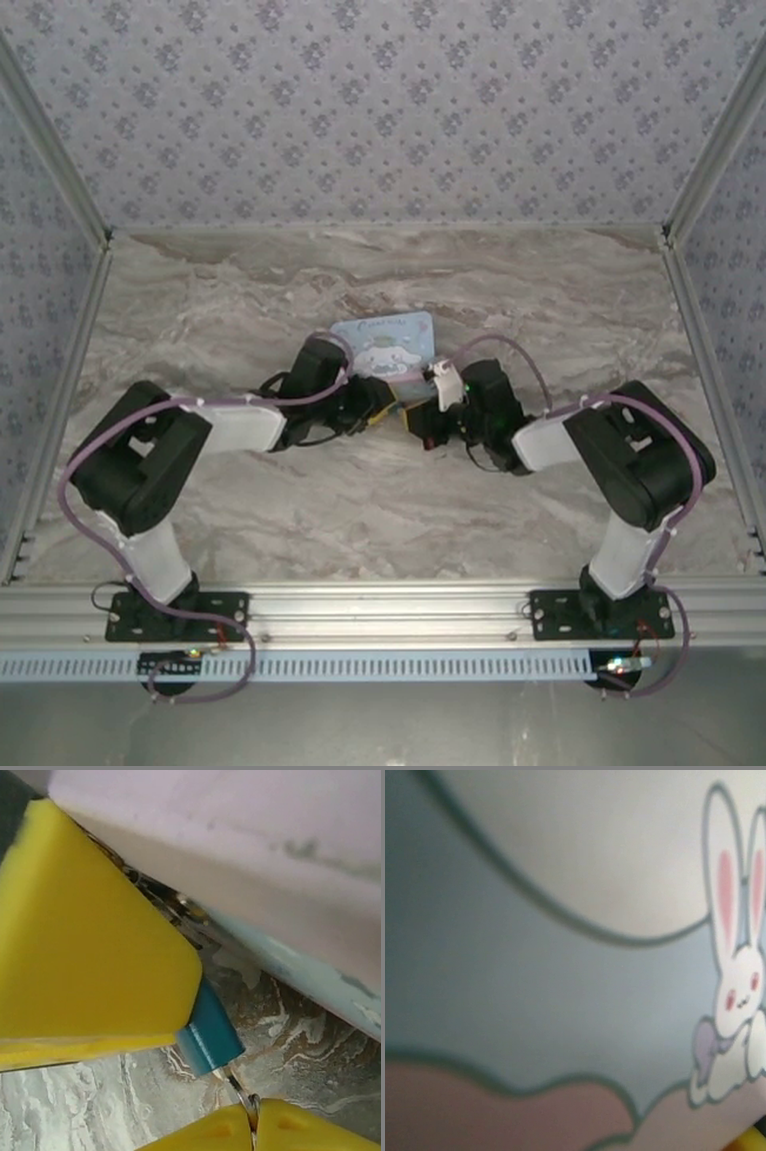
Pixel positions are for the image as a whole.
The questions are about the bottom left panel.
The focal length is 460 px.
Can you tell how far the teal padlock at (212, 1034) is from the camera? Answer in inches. Roughly 3.2 inches from the viewpoint.
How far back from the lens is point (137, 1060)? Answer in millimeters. It's about 157 millimeters away.
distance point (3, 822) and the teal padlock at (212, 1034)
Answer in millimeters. I get 46 millimeters.
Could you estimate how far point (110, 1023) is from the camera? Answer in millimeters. 72 millimeters from the camera.
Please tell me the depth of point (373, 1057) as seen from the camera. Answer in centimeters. About 11.2 centimeters.
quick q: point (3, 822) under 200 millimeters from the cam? yes
